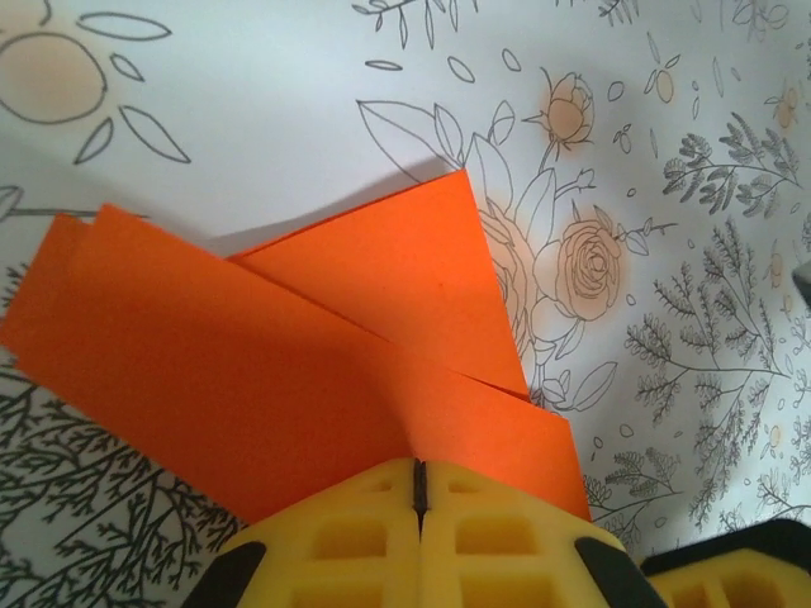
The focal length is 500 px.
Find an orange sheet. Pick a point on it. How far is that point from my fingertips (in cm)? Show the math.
Where the fingertips would meet: at (419, 485), depth ~ 9.4 cm
Orange sheet: at (262, 398), depth ~ 7.4 cm
Forward = object depth - fingertip depth = 7.4 - 9.4 = -2.0 cm
Right of the fingertips ~ -2.4 cm
Down from the fingertips ~ -2.0 cm
Straight-line distance = sqrt(forward**2 + right**2 + down**2) = sqrt((-2.0)**2 + (-2.4)**2 + (-2.0)**2) = 3.7 cm
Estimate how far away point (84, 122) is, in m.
0.066
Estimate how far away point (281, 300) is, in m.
0.075
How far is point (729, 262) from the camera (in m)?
0.172
